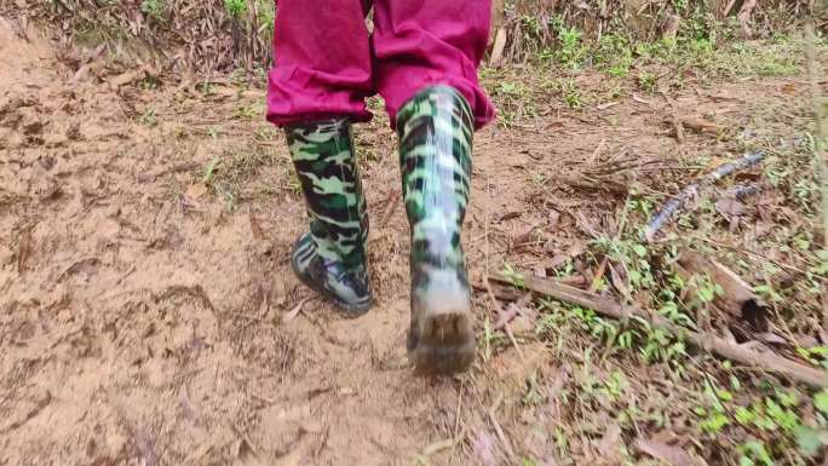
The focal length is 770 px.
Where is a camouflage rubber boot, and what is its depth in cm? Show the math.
Position in the image: (438, 226)
Edges: (433, 88), (441, 372)
Size in the image = √((441 − 433)² + (372 − 88)²) = 284 px
Physical size ≈ 33.4 cm
Distance from the camera = focal length × physical size ÷ size in the image = 770 × 33.4 ÷ 284 = 90.6 cm
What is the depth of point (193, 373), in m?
1.154
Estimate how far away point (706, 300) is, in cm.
121.0
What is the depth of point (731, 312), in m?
1.215
